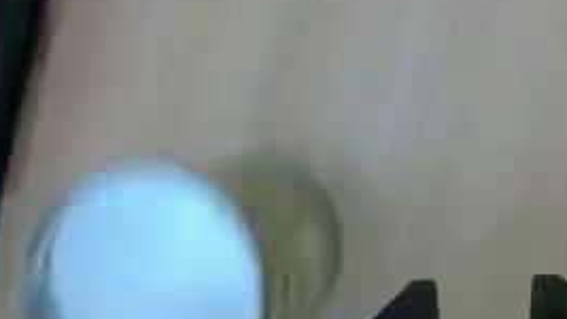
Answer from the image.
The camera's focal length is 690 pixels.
the point at (77, 101) z-depth: 35.0 centimeters
distance from the point at (497, 154) to the point at (275, 45): 11.2 centimeters
depth at the point at (442, 107): 28.5 centimeters
depth to the point at (139, 152): 34.0 centimeters
distance from camera to the point at (275, 45): 31.6 centimeters
farther one between the point at (497, 154) and the point at (24, 88): the point at (24, 88)
camera-to-point at (255, 160) distance: 31.4 centimeters
spatial distance the point at (77, 101) to the point at (255, 160): 9.5 centimeters
